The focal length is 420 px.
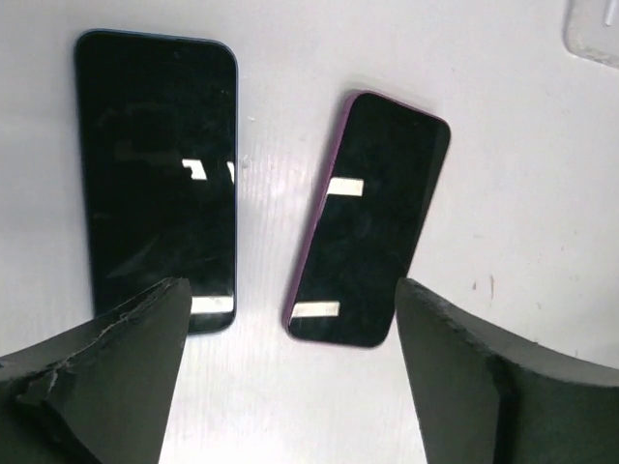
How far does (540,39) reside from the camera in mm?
275

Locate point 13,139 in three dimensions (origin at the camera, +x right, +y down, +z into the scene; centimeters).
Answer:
(-12.8, -4.0, 17.5)

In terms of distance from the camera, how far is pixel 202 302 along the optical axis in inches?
8.43

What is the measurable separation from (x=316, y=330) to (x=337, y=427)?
0.077 m

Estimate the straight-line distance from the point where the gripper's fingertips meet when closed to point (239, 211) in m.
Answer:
0.084

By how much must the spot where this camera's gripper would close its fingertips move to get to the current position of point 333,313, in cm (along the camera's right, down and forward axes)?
(2.0, 2.8, 10.0)

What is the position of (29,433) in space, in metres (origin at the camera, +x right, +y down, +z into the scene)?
(-0.041, 0.030, 0.059)

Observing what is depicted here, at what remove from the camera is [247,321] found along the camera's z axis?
0.234m

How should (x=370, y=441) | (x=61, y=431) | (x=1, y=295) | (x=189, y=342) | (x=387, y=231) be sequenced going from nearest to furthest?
1. (x=61, y=431)
2. (x=1, y=295)
3. (x=189, y=342)
4. (x=387, y=231)
5. (x=370, y=441)

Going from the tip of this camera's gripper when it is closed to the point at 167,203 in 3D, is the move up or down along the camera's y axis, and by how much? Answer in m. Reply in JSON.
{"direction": "up", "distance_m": 0.033}

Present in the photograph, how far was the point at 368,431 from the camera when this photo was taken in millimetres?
285

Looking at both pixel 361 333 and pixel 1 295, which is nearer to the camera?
pixel 1 295

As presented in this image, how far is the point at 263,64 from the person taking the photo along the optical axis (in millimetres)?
210

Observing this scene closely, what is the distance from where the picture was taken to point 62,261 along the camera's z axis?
0.629ft

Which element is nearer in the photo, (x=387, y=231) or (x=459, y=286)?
(x=387, y=231)

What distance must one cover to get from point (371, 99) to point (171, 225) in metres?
0.125

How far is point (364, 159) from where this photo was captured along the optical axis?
23.6 cm

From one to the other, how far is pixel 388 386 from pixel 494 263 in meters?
0.114

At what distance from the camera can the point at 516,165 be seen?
0.289m

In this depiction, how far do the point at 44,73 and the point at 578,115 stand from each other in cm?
33.1

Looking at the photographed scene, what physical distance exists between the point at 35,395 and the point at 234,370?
0.608 feet

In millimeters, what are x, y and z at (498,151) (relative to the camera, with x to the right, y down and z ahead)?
(125, -53, 281)

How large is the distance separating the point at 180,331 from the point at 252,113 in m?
0.122

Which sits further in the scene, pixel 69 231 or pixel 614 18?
pixel 614 18

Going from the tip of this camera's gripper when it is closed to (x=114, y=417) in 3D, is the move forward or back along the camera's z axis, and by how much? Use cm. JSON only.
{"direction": "back", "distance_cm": 6.2}

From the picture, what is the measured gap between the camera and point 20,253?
185 millimetres

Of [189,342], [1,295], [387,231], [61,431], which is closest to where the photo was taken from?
[61,431]
